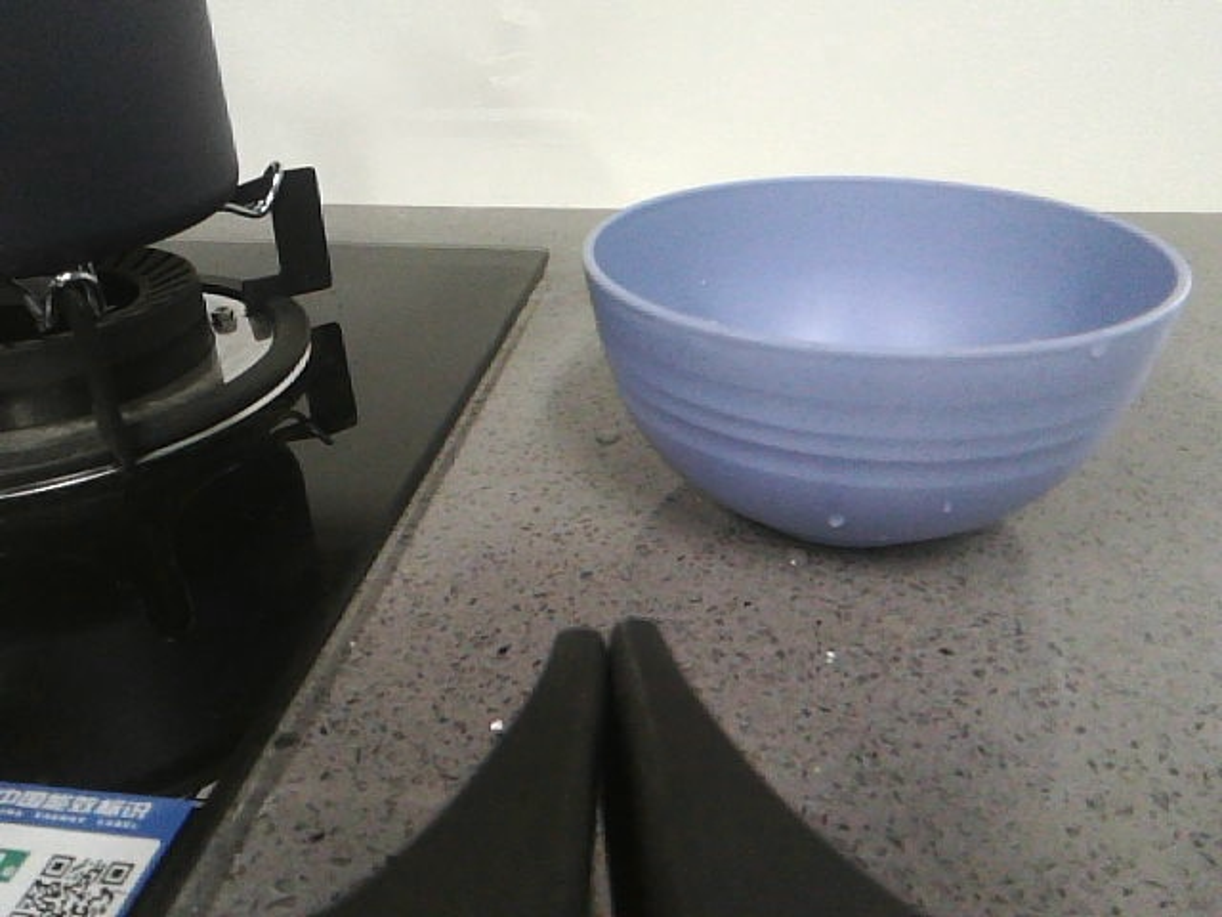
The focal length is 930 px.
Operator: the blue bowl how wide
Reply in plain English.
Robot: About 0.120m.
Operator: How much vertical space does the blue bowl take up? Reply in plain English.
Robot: It stands 0.074m high.
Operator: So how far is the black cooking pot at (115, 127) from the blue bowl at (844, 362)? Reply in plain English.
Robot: Approximately 0.215m.
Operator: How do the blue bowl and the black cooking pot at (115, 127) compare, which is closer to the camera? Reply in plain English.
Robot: It's the blue bowl.
